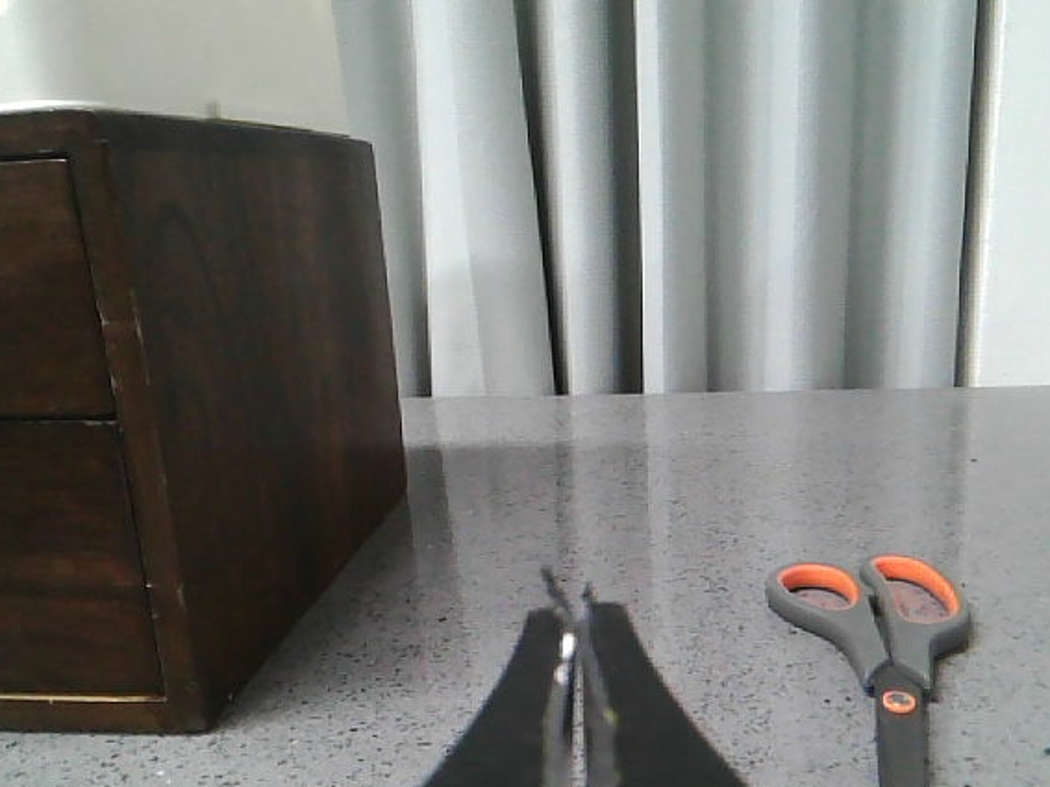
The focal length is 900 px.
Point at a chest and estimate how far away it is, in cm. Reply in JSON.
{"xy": [256, 408], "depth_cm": 35.3}
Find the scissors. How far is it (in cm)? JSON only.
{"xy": [889, 650], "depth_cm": 33.8}
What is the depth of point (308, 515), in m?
0.406
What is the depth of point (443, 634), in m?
0.380
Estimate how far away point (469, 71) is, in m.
0.687
